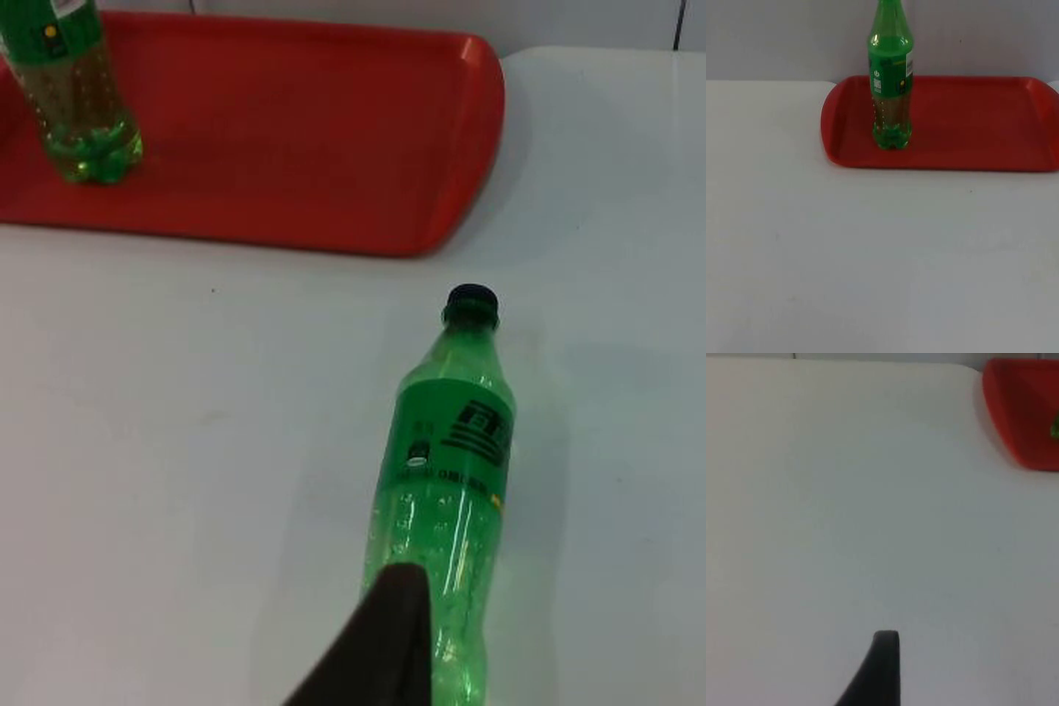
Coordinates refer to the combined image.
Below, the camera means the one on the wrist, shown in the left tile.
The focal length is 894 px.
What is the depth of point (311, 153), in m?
0.64
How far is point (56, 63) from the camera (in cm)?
54.9
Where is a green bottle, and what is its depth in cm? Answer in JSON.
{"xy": [449, 487], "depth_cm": 39.0}
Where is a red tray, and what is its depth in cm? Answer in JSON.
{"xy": [325, 147], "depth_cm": 64.2}
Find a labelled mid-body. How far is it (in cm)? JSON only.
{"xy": [459, 427], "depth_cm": 41.2}
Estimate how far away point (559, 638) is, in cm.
40.7
